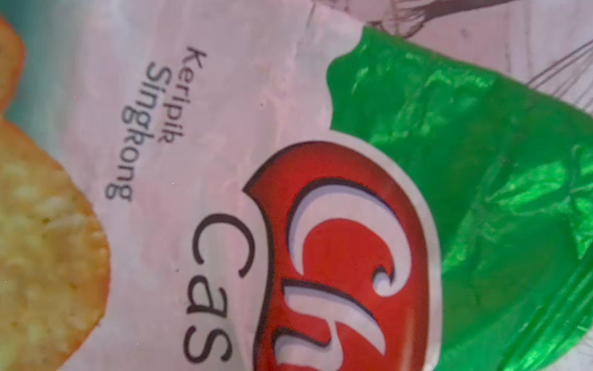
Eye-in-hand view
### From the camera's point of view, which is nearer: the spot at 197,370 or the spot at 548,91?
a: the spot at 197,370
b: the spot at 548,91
a: the spot at 197,370

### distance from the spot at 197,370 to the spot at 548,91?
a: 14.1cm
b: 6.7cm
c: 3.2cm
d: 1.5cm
a: 14.1cm

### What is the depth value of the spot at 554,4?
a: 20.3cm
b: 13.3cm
b: 13.3cm

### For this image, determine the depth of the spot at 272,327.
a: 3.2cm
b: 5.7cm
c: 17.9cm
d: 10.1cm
d: 10.1cm

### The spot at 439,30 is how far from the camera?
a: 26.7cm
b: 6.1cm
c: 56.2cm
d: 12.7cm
d: 12.7cm

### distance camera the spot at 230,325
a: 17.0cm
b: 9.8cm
b: 9.8cm

